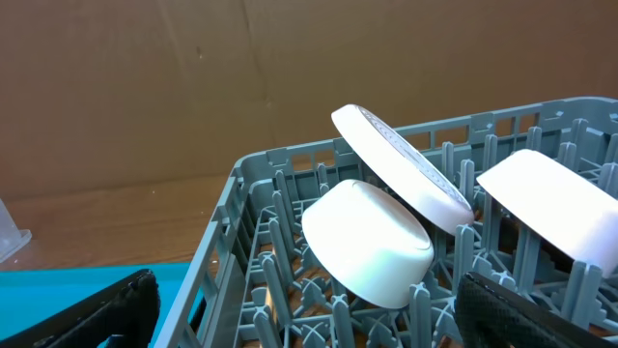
Check whether the bowl at (372,241) lies right of the TCP. Reply YES or NO.
Answer: YES
What's the distance from my viewpoint to the bowl at (372,241)?
Answer: Approximately 224 millimetres
